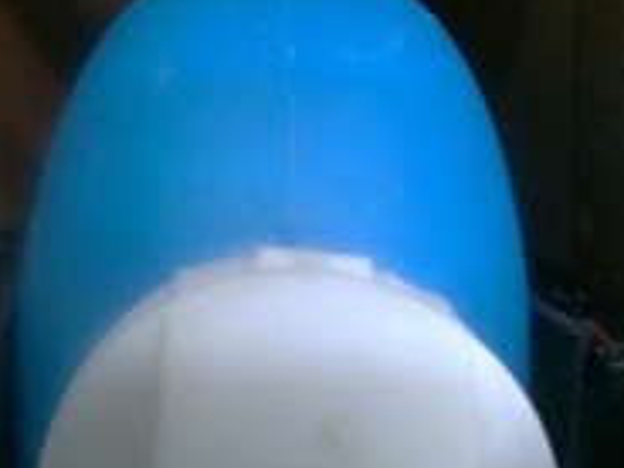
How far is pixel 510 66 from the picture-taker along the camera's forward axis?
0.350 ft

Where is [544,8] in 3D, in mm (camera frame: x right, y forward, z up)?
(32, 113, 32)

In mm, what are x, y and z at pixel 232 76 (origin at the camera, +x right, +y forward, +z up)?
(-8, 71, 15)

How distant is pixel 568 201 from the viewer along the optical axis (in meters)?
0.09

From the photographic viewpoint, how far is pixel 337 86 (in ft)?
0.24

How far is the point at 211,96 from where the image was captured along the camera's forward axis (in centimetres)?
7.0

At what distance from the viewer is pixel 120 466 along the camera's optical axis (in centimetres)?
5.7

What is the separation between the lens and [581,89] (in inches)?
4.09

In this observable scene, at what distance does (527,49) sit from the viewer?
11.0 cm

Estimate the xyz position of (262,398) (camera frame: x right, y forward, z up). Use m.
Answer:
(-0.004, 0.058, -0.013)

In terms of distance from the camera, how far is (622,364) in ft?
0.24

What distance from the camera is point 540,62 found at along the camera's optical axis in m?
0.12

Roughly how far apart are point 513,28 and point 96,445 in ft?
0.26

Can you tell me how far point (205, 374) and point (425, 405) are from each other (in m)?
0.02
